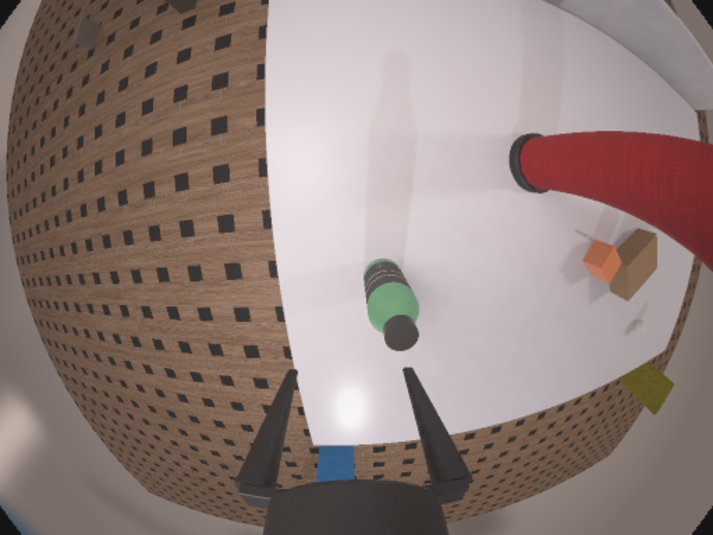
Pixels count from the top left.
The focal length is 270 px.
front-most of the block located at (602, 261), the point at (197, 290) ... The block located at (602, 261).
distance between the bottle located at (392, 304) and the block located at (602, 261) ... 40.0 cm.
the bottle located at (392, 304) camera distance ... 24.2 cm.
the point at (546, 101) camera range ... 28.6 cm.
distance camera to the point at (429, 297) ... 37.8 cm.
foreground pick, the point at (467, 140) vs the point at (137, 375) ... The point at (467, 140).
